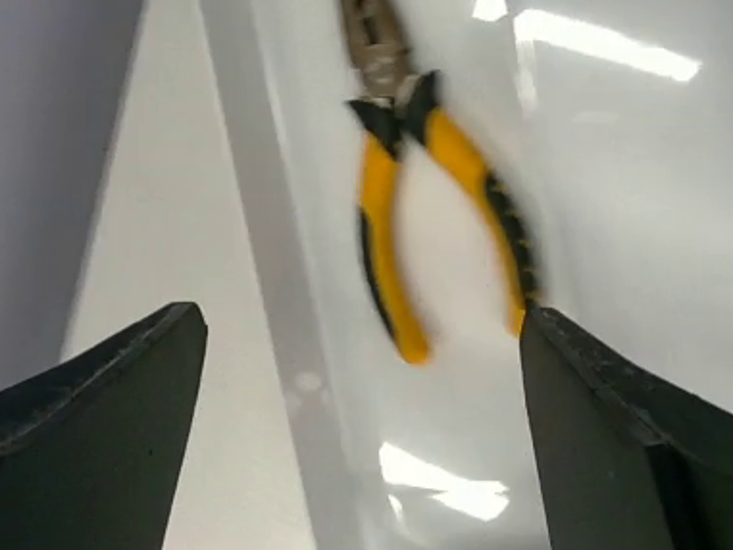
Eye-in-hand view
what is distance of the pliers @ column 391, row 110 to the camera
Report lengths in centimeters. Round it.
Approximately 26 centimetres

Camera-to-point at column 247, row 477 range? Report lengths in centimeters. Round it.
Approximately 31 centimetres

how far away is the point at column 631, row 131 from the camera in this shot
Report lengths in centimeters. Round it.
Approximately 25 centimetres

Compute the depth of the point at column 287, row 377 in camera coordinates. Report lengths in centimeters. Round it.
Approximately 28 centimetres

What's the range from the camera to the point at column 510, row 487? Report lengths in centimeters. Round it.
Approximately 28 centimetres

